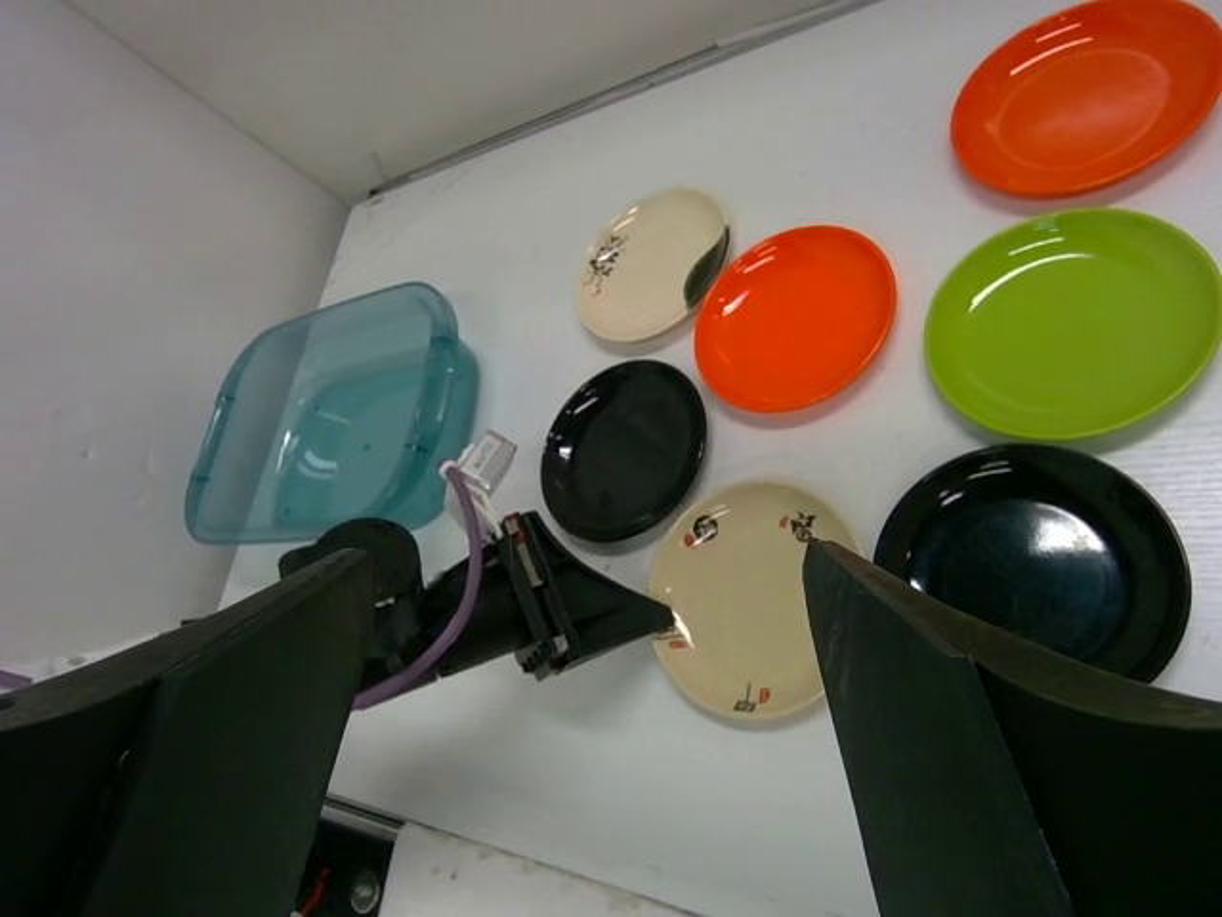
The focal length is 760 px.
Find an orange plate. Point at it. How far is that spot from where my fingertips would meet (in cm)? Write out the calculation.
Where the fingertips would meet: at (588, 561), depth ≈ 14.9 cm
Orange plate: at (795, 316), depth ≈ 54.8 cm
Forward = object depth - fingertip depth = 54.8 - 14.9 = 39.9 cm
Right of the fingertips ≈ 13.6 cm
Down from the fingertips ≈ -12.6 cm
Distance = √(forward² + right² + down²) = √(39.9² + 13.6² + (-12.6)²) = 44.0 cm
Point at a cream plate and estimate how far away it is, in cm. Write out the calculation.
Position in the image: (728, 568)
Edge pixels: (716, 711), (777, 482)
Size in the image = √((777 - 716)² + (711 - 482)²) = 237 px
True size ≈ 15.4 cm
Distance from the camera = focal length × true size / size in the image = 760 × 15.4 / 237 = 49.4 cm
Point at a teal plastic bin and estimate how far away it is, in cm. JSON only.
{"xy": [340, 411], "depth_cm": 84.4}
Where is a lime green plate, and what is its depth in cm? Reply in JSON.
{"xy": [1079, 319], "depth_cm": 43.5}
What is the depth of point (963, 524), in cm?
43.0
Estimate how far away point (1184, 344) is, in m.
0.396
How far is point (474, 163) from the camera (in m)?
0.883
